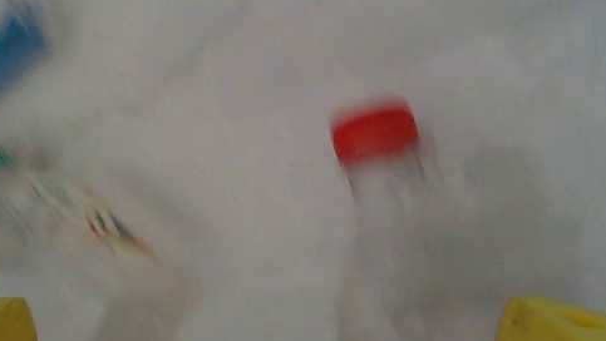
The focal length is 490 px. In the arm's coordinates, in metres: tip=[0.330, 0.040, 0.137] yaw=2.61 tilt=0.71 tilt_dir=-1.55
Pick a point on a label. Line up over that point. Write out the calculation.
Label: pixel (8, 49)
Where the gripper would land: (385, 256)
Offset right in the picture ~ -0.198 m
Offset up in the picture ~ 0.108 m
Picture right, in the arm's axes = (cos(yaw), sin(yaw)) = (cos(2.61), sin(2.61)) = (-0.862, 0.507)
Picture up, in the arm's axes = (-sin(yaw), cos(yaw)) = (-0.507, -0.862)
Move = offset right * picture right + offset up * picture up = -0.198 * (-0.862, 0.507) + 0.108 * (-0.507, -0.862) = (0.116, -0.193) m
New position = tip + move = (0.330, 0.040) + (0.116, -0.193) = (0.446, -0.153) m
Length of the move = sqrt(0.116**2 + (-0.193)**2) = 0.225 m
Lined up before the move (within 0.02 m)? 0.225 >= 0.02, so no
